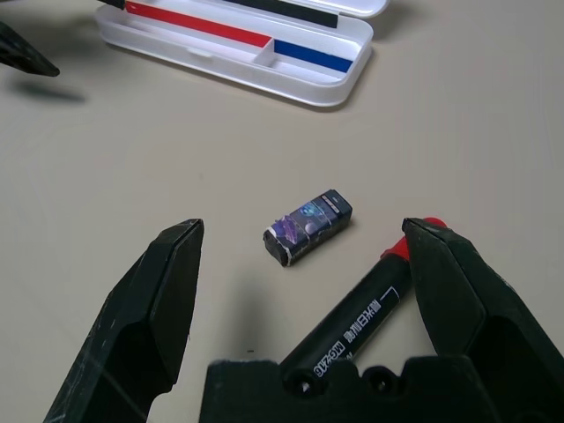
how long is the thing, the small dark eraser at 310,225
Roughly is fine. 2 inches.
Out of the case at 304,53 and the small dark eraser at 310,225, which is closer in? The small dark eraser.
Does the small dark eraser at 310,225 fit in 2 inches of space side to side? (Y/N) Y.
